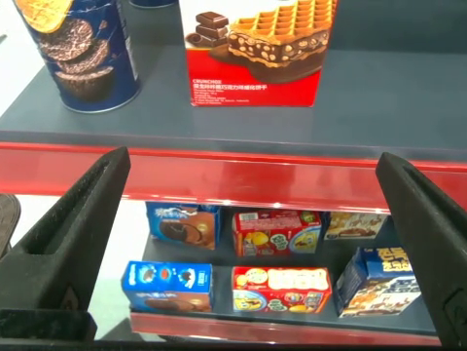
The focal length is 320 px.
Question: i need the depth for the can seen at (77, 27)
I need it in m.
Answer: 0.203 m

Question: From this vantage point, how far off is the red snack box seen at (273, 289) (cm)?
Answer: 47.5 cm

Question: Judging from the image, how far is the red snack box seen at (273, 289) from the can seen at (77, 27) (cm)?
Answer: 41.2 cm

